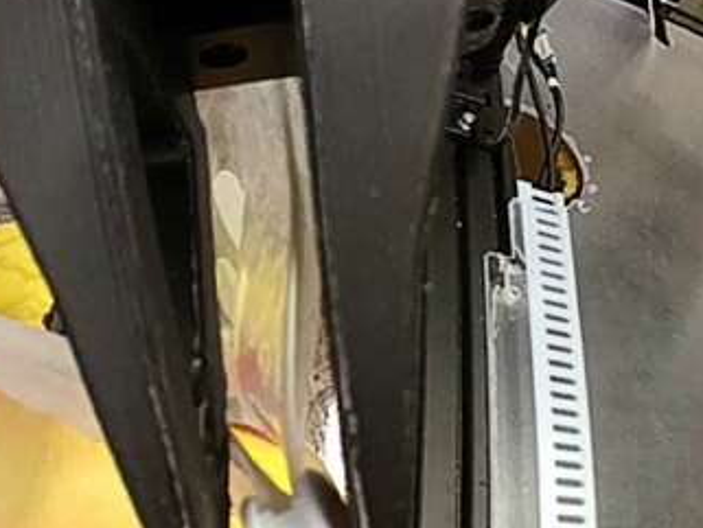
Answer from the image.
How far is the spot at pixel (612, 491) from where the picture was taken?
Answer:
409mm from the camera.
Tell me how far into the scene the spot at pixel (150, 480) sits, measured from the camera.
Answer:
It's 75mm away.
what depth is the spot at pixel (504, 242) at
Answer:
About 487mm.
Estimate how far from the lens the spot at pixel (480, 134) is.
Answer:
It's roughly 526mm from the lens.
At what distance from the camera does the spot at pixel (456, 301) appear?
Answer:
449mm, roughly.
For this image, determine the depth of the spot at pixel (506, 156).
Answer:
Maybe 534mm.
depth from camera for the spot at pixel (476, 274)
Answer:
The spot at pixel (476, 274) sits about 465mm away.
